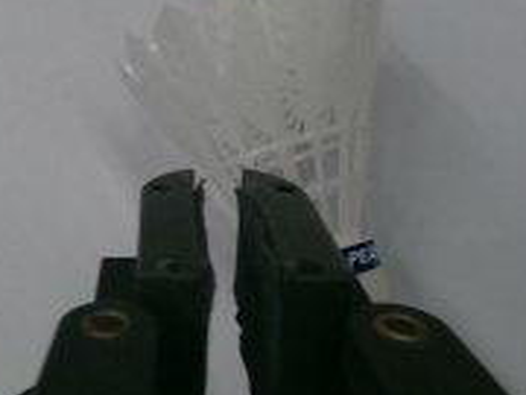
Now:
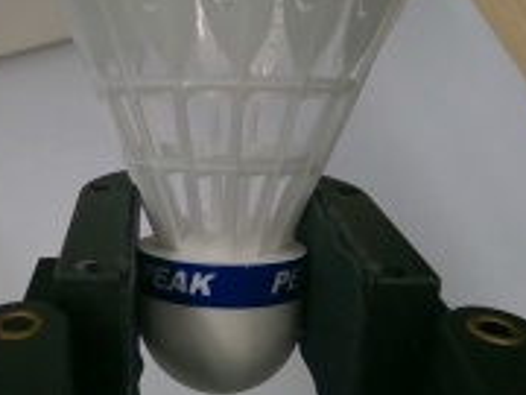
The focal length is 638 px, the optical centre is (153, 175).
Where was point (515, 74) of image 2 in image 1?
out of view
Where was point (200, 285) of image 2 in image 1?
moved
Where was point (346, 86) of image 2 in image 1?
moved
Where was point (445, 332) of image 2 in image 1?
on the gripper
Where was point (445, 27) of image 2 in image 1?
out of view
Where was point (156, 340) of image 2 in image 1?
on the gripper
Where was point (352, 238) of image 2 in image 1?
on the gripper
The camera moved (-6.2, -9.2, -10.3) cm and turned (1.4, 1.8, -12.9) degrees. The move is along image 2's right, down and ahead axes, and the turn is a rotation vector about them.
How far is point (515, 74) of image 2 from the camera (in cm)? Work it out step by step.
Same point in image 1: out of view, so can't triangulate
Depth by eye ≈ 34.8 cm
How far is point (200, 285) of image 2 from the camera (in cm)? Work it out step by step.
Same point in image 1: it moved, so can't triangulate
Depth by eye ≈ 8.5 cm
